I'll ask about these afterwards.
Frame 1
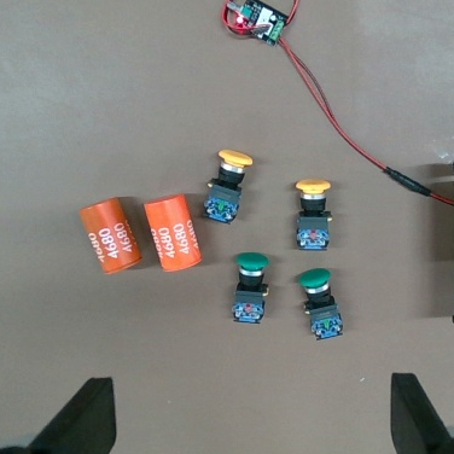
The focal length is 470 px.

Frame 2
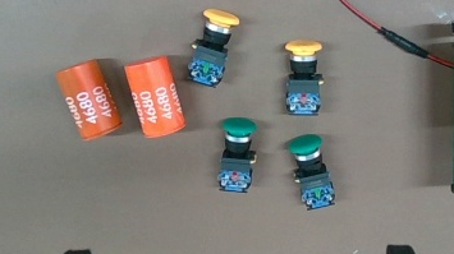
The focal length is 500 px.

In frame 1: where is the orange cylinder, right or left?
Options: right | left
left
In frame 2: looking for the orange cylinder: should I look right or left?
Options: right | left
left
